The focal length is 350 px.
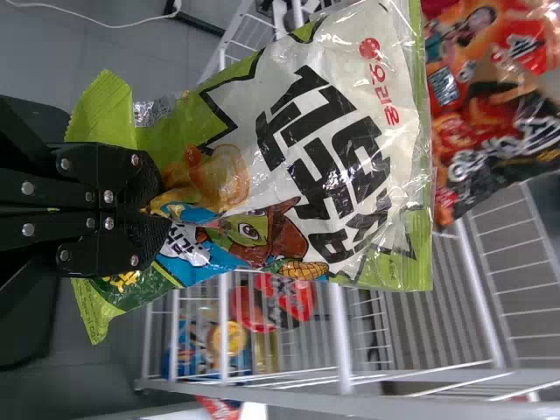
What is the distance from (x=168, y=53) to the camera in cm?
160.4

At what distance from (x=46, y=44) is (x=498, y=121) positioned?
4.924 ft

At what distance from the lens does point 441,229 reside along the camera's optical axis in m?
0.461

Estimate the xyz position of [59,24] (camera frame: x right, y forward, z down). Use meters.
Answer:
(-0.863, 1.317, -0.711)

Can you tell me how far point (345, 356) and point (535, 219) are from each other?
28.7 cm

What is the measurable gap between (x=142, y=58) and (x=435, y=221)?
1.491 metres

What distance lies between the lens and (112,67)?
138.9 cm

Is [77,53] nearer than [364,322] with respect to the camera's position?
No

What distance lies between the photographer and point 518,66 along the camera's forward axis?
383 mm

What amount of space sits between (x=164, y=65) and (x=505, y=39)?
146.4 cm

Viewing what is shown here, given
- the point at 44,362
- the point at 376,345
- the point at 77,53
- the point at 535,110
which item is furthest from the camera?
the point at 77,53

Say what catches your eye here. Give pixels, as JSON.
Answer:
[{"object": "snack bag", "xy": [316, 157]}]

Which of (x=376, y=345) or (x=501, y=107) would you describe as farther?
(x=376, y=345)

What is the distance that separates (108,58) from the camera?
1.394 metres

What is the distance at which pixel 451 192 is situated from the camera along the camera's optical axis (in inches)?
17.04

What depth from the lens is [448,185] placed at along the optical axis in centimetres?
43.0

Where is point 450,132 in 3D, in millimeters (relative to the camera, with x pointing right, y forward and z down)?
(216, 446, -98)

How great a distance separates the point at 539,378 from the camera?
1.247 ft
